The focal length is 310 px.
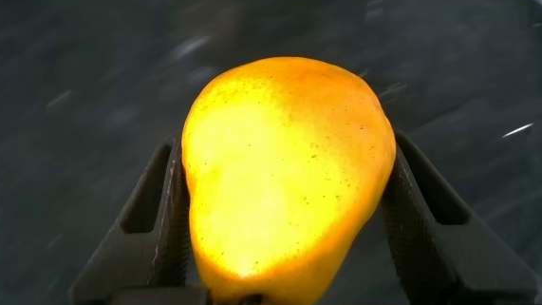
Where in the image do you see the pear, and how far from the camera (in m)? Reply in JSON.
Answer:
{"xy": [285, 179], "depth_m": 0.072}

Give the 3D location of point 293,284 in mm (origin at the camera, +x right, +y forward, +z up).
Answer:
(5, 67, -28)

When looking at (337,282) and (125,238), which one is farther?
(337,282)

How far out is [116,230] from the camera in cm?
7.7

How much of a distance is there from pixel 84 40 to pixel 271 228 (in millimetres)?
147

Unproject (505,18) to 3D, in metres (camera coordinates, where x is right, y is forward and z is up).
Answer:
(0.147, 0.196, 0.084)

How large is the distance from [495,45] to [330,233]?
205mm

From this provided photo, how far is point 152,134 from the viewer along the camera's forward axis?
0.17m

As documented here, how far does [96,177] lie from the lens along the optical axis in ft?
0.58

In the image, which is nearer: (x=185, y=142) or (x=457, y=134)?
(x=185, y=142)

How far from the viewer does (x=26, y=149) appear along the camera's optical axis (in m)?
0.16

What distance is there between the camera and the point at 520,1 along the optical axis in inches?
7.65

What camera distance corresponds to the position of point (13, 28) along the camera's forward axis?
0.14 meters

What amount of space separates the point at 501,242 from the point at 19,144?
213 mm

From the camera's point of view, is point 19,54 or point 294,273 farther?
point 19,54

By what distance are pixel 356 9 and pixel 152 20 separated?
0.369 ft

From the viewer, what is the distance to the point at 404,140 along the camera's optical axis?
0.11 meters

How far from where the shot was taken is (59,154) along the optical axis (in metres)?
0.17
